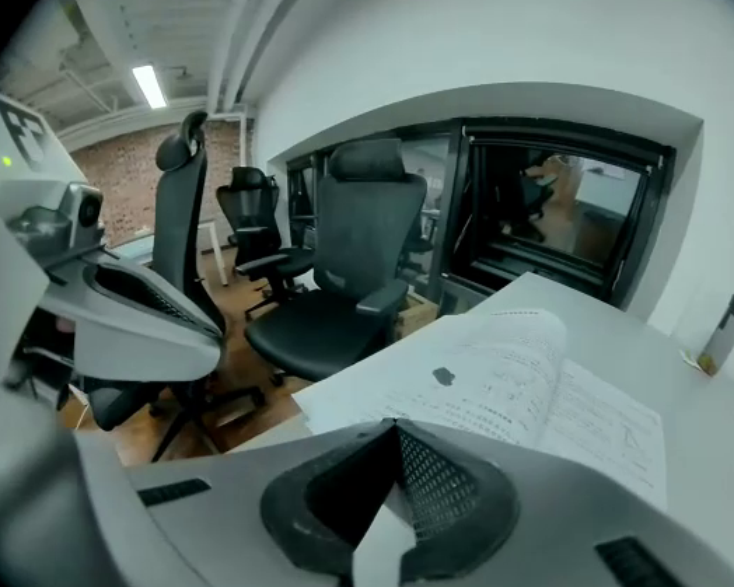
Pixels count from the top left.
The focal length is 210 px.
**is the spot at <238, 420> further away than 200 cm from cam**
No.

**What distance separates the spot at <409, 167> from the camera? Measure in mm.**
1302

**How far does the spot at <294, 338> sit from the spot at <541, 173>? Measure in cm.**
169.1

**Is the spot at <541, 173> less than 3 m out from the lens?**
Yes.

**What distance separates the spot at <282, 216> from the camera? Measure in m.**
2.874

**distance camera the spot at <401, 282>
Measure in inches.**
27.2

